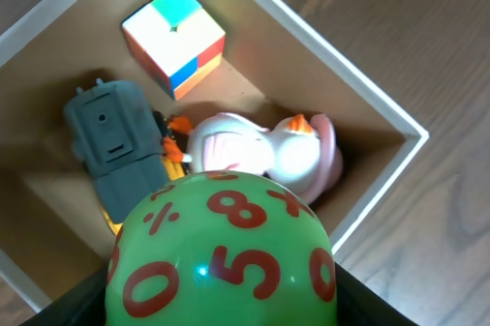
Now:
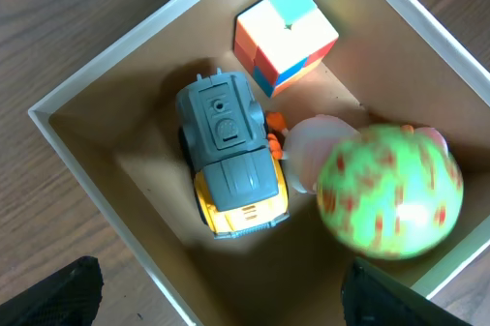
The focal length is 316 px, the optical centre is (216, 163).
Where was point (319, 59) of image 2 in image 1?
[216, 57]
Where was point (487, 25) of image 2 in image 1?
[378, 11]
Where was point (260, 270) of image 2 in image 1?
hidden
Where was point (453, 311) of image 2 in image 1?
[371, 284]
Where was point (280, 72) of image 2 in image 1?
[169, 75]
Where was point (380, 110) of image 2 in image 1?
[282, 102]
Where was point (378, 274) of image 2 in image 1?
on the gripper
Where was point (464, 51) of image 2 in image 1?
[324, 41]
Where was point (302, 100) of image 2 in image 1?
[210, 98]
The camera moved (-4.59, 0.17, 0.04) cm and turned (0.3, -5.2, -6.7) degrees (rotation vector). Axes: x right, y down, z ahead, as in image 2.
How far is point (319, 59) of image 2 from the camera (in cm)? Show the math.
Same point in image 1: (216, 57)
Lens distortion: small
Corrected for the turn = (216, 57) rotated by (-0.3, 5.2, 6.7) degrees = (257, 61)
Shift in x = 257 - 319 = -62 px
Pixels from centre = 257 - 216 = 41 px
Depth = (focal length × move right - pixels from centre × move ahead) / shift = (316 × (-4.59) - 41 × 0.04) / (-62) = (-1450.44 - 1.64) / (-62) = -1452.08 / (-62) = 23.4 cm
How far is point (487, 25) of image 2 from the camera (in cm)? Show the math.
Same point in image 1: (378, 11)
Lens distortion: small
Corrected for the turn = (378, 11) rotated by (-0.3, 5.2, 6.7) degrees = (433, 27)
Shift in x = 433 - 487 = -54 px
Pixels from centre = 433 - 216 = 217 px
Depth = (focal length × move right - pixels from centre × move ahead) / shift = (316 × (-4.59) - 217 × 0.04) / (-54) = (-1450.44 - 8.68) / (-54) = -1459.12 / (-54) = 27.0 cm
